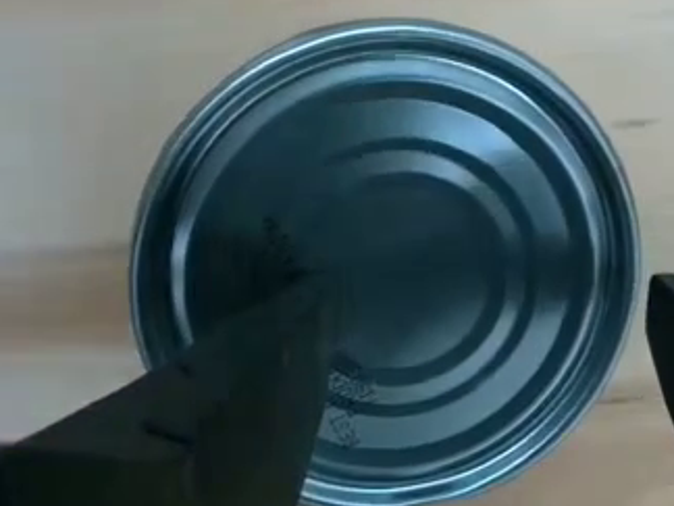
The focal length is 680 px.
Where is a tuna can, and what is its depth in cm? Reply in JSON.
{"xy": [383, 257], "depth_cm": 12.1}
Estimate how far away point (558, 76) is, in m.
0.136
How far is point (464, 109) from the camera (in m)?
0.118
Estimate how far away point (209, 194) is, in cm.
11.6
